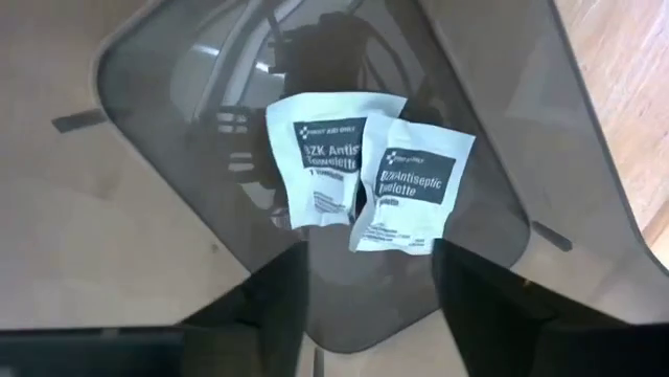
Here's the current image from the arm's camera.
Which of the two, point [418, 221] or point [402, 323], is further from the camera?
Point [402, 323] is deeper.
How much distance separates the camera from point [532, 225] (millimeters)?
156 millimetres from the camera.
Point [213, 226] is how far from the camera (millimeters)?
Its depth is about 146 millimetres.
